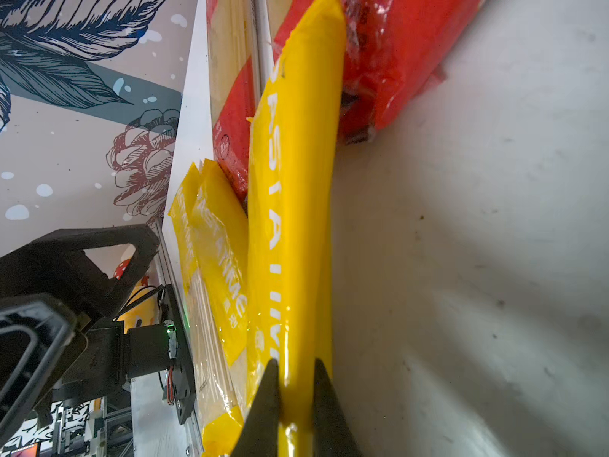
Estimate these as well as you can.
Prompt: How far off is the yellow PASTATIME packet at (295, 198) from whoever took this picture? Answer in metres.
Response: 0.080 m

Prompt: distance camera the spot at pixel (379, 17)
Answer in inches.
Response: 3.7 in

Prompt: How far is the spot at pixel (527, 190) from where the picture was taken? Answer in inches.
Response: 3.3 in

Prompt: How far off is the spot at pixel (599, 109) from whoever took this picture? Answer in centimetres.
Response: 7.3 cm

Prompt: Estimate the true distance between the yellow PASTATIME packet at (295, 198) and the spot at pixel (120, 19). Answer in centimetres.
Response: 56.5 cm

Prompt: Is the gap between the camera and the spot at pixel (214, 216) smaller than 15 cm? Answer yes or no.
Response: No

